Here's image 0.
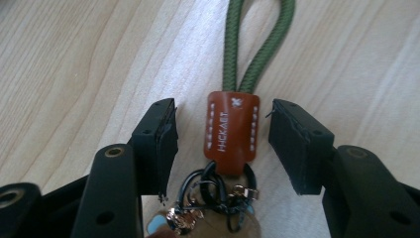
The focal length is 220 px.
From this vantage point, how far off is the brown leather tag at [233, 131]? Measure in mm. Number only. 102
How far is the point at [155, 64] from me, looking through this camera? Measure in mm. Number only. 116
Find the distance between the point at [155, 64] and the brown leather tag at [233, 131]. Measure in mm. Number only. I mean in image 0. 55
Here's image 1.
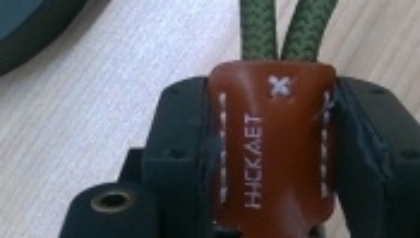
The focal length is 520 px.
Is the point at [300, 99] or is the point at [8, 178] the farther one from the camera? point at [8, 178]
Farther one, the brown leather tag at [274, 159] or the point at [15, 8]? point at [15, 8]
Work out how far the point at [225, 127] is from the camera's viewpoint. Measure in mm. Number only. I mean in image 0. 103
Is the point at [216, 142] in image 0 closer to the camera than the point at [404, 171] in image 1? No.
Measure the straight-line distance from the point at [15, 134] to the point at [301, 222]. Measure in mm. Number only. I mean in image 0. 163
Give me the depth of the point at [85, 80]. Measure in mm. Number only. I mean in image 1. 204
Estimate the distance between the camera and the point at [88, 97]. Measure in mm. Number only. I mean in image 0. 118
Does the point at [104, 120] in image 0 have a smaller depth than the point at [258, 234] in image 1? No.
